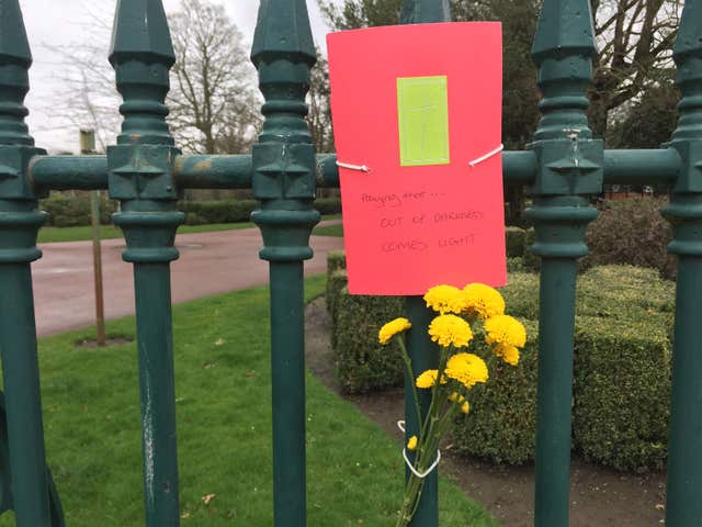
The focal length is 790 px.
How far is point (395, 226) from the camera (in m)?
0.877
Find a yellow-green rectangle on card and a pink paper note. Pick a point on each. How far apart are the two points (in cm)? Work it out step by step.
Yellow-green rectangle on card: pixel (422, 121), depth ≈ 86.8 cm
Pink paper note: pixel (419, 154), depth ≈ 87.1 cm
Gap in the image plane ≈ 3.6 cm
Depth gap = 87.1 - 86.8 = 0.3 cm
Distance = √(gap in the image plane² + depth gap²) = √(3.6² + 0.3²) = 3.6 cm
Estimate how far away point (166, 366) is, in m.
0.887
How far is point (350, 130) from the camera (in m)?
0.873
